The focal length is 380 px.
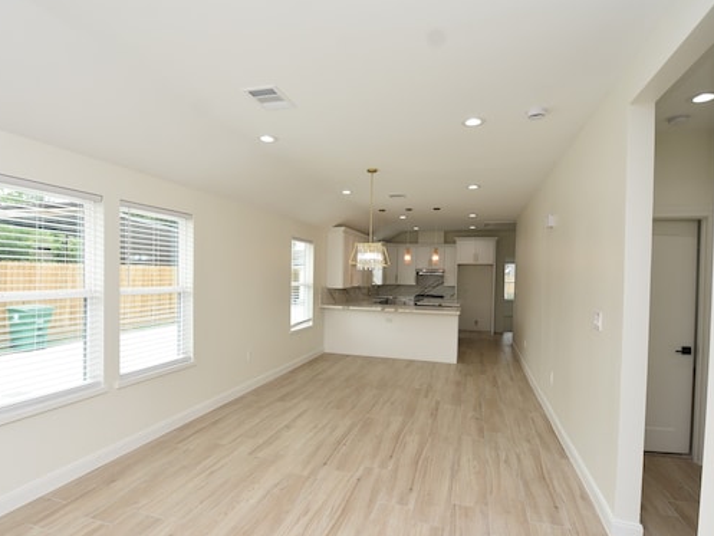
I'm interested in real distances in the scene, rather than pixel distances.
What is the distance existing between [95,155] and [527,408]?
4.90 m

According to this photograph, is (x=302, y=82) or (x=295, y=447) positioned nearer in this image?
(x=302, y=82)

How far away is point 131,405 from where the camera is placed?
3.18m

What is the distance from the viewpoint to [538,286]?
5203 mm

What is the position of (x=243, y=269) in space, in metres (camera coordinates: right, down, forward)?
(-1.43, 0.03, 4.75)

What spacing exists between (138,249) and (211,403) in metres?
1.87

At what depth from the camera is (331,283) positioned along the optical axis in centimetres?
730

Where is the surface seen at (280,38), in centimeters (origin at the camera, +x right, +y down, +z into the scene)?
(-39, -114, 194)

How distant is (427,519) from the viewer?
2.34m

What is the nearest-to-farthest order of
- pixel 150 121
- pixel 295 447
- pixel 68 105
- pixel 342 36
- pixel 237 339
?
pixel 342 36 → pixel 68 105 → pixel 150 121 → pixel 295 447 → pixel 237 339

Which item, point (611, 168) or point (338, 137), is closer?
point (611, 168)

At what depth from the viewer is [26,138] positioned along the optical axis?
242 centimetres

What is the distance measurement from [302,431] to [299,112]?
9.35 ft

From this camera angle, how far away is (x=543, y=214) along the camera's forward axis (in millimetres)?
4847

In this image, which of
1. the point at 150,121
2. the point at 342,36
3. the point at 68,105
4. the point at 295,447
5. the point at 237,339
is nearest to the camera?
the point at 342,36

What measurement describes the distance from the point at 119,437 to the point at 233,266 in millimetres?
2107

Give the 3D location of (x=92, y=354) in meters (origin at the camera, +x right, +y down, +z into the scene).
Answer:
(-2.11, 0.69, 2.95)

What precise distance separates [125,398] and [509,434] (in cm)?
350

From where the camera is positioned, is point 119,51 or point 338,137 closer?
point 119,51

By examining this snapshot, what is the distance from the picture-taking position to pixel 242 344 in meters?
4.75

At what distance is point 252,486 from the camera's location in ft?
8.72

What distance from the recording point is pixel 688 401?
3345 millimetres

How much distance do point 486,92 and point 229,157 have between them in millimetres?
2305
